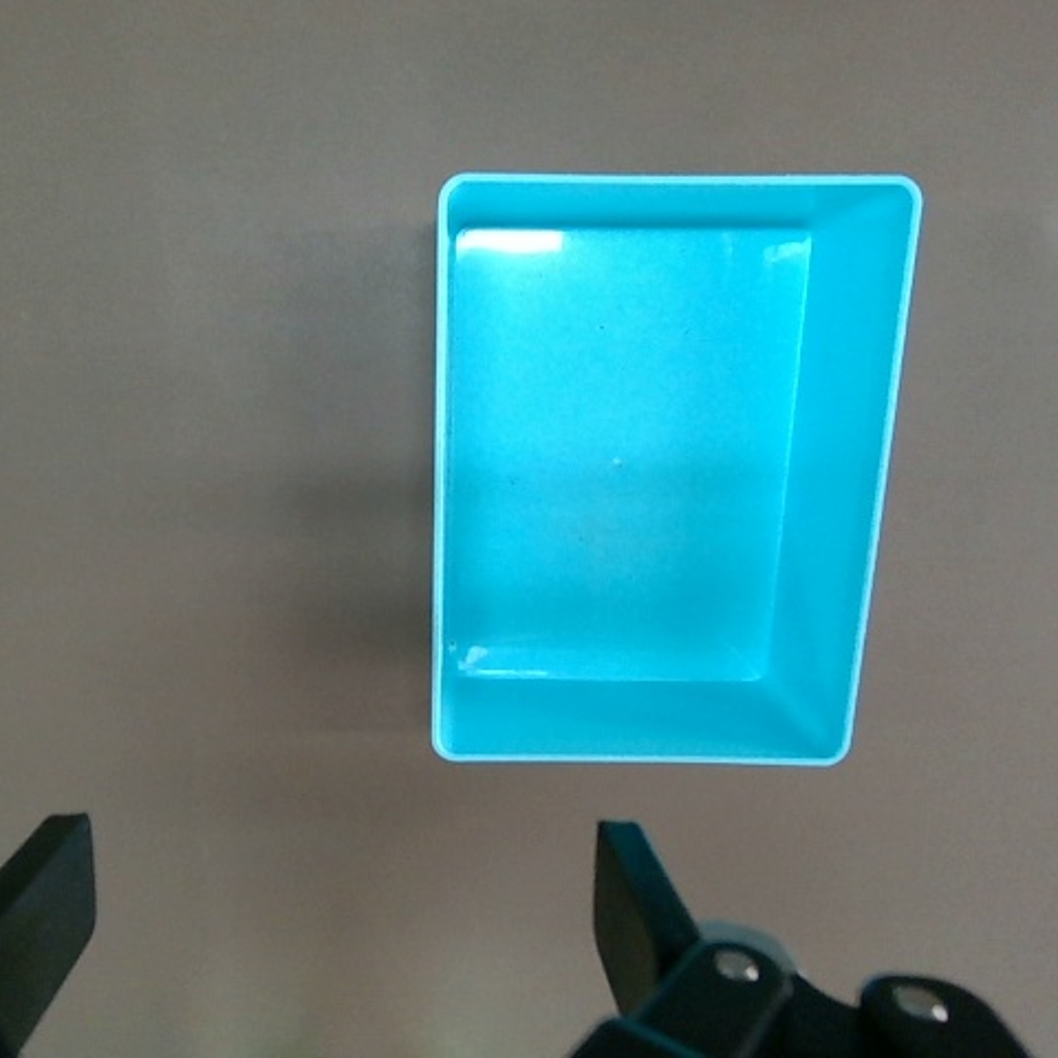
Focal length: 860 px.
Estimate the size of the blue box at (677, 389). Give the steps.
Physical span ≈ 31.5 cm
Endpoints: (672, 760), (680, 178)
Span in the image = √((680 − 672)² + (760 − 178)²) = 582 px
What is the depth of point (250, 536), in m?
0.57
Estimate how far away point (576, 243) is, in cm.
51.9
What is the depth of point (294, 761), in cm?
60.6
